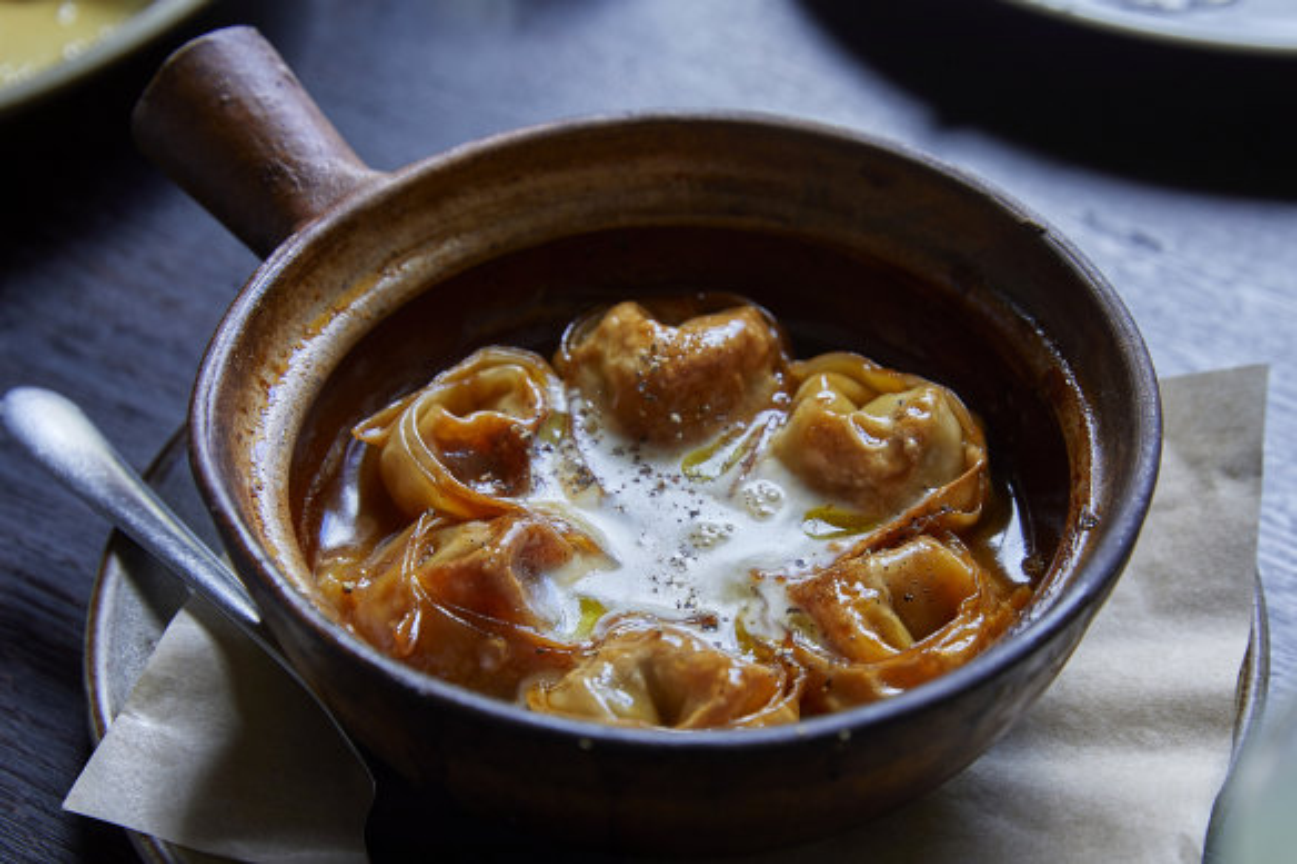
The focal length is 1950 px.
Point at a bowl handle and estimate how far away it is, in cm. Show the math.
Position in the image: (245, 138)
Opposite edges: (163, 65), (327, 209)
Span in the image = √((327 − 163)² + (209 − 65)²) = 218 px
Actual span ≈ 4.2 cm
Distance from the camera = focal length × actual span / span in the image = 1950 × 4.2 / 218 = 37.6 cm
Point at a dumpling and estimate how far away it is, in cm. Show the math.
Position in the image: (460, 598)
Opposite edges: (325, 596), (598, 554)
Span in the image = √((598 − 325)² + (596 − 554)²) = 276 px
Actual span ≈ 4.6 cm
Distance from the camera = focal length × actual span / span in the image = 1950 × 4.6 / 276 = 32.5 cm
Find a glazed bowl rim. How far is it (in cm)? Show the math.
Position in the image: (582, 731)
Opposite edges: (189, 425), (1149, 491)
Span in the image = √((1149 − 189)² + (491 − 425)²) = 962 px
Actual span ≈ 14.4 cm
Distance from the camera = focal length × actual span / span in the image = 1950 × 14.4 / 962 = 29.2 cm
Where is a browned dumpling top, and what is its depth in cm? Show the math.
Position in the image: (676, 369)
Opposite edges: (560, 369), (782, 369)
Span in the image = 782 − 560 = 222 px
Actual span ≈ 4.1 cm
Distance from the camera = focal length × actual span / span in the image = 1950 × 4.1 / 222 = 36.0 cm
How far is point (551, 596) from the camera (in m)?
0.332
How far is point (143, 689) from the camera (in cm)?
33.7
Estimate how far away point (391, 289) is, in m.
0.361
